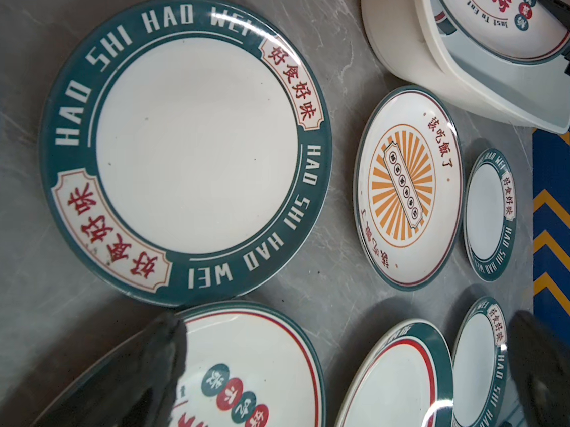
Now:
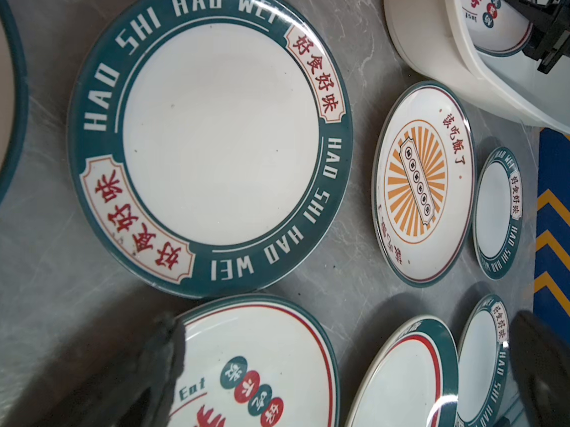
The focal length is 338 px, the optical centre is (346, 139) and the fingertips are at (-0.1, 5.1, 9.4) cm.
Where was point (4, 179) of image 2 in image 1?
out of view
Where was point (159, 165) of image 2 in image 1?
[133, 177]
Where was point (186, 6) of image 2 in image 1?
[157, 22]
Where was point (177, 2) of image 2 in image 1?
[148, 19]
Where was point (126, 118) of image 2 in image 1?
[99, 132]
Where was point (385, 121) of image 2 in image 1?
[366, 126]
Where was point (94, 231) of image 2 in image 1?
[67, 242]
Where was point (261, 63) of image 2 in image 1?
[235, 74]
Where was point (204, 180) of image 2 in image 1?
[180, 190]
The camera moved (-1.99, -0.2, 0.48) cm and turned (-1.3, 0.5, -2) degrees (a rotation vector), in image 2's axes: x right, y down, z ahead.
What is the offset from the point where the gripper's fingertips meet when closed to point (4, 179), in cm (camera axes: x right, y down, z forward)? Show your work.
In image 1: out of view, so can't triangulate
Depth by eye ≈ 13.2 cm
Right of the camera = (x - centre x) · depth / focal length = (4 - 346) · 13.2 / 338 = -13.4 cm
Down from the camera = (y - centre y) · depth / focal length = (179 - 139) · 13.2 / 338 = 1.6 cm
From the fingertips = (right, down, depth) - fingertips = (-13.4, 1.6, 13.2) - (-0.1, 5.1, 9.4) = (-13.3, -3.5, 3.8) cm
Would the fingertips close on that exact spot? no
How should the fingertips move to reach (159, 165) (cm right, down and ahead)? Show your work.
In image 1: (133, 177)
Lens distortion: small
With the camera's turn undone = (133, 177) rotated by (1.3, -0.5, 2) degrees = (128, 162)
Parallax in x = 128 - 159 = -31 px
Pixels from centre = 128 - 346 = -218 px
Depth = (focal length · move right - pixels from centre · move ahead) / parallax = (338 · (-1.99) - (-218) · 0.48) / (-31) = (-672.62 - (-104.64)) / (-31) = -567.98 / (-31) = 18.3 cm
Right of the camera = (x - centre x) · depth / focal length = (159 - 346) · 18.3 / 338 = -10.1 cm
Down from the camera = (y - centre y) · depth / focal length = (165 - 139) · 18.3 / 338 = 1.4 cm
From the fingertips = (right, down, depth) - fingertips = (-10.1, 1.4, 18.3) - (-0.1, 5.1, 9.4) = (-10.0, -3.7, 8.9) cm
Would the fingertips close on that exact spot? no
